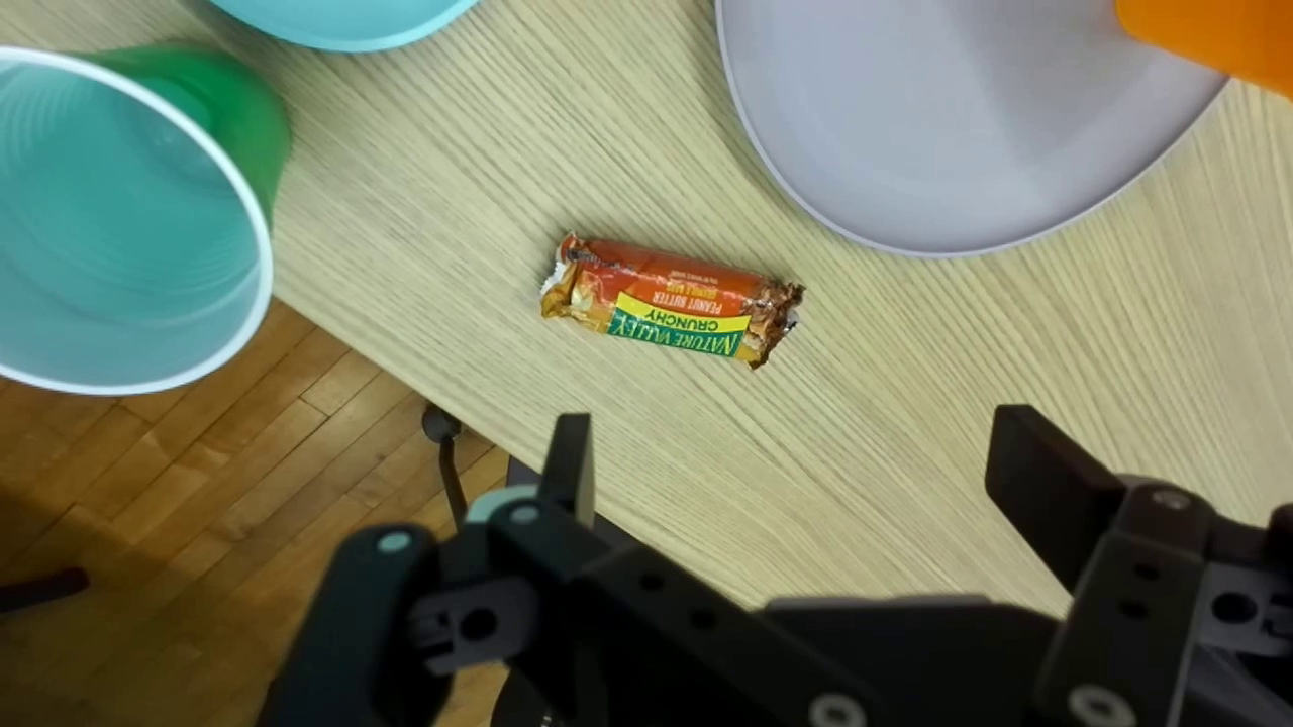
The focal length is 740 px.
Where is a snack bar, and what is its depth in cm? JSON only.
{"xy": [673, 299], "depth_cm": 33.7}
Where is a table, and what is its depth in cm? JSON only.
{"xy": [455, 152], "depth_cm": 31.1}
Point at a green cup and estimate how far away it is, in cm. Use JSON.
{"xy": [152, 216], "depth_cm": 26.9}
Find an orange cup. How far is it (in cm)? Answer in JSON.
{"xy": [1217, 35], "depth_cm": 28.1}
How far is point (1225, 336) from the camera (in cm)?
45.3
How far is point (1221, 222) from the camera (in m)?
0.405
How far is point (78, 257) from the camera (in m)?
0.235
